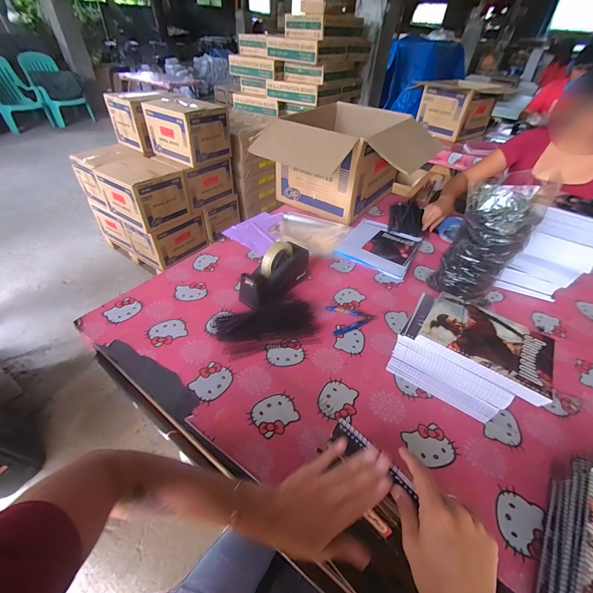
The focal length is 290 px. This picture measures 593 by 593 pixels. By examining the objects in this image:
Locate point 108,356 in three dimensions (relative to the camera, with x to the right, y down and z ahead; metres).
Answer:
(-0.401, 0.129, 0.618)

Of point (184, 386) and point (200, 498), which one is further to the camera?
point (184, 386)

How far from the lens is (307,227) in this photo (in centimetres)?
108.0

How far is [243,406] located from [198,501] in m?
0.193

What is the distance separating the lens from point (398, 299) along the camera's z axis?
0.797 m

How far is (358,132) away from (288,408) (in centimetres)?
135.2

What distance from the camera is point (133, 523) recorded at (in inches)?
45.06

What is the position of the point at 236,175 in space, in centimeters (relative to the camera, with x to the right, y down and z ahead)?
(-49.3, -99.2, 236.8)

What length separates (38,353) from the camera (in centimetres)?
170.6

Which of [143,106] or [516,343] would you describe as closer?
[516,343]

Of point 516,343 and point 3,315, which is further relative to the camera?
point 3,315

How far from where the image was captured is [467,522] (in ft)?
0.905

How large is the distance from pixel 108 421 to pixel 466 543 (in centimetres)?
171.4

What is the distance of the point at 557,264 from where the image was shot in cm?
77.6

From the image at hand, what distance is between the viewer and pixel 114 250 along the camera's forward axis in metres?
2.478

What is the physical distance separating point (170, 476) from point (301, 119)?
143.4cm

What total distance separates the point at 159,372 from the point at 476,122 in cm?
268.5

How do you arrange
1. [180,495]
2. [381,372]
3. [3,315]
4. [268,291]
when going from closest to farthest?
[180,495] < [381,372] < [268,291] < [3,315]

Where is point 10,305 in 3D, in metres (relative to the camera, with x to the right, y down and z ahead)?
(-1.956, 0.060, 1.983)

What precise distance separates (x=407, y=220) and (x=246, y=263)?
621 mm

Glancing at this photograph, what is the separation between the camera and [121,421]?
4.681 feet

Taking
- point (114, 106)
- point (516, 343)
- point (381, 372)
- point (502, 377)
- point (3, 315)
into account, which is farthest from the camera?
point (114, 106)

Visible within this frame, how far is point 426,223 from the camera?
1047mm
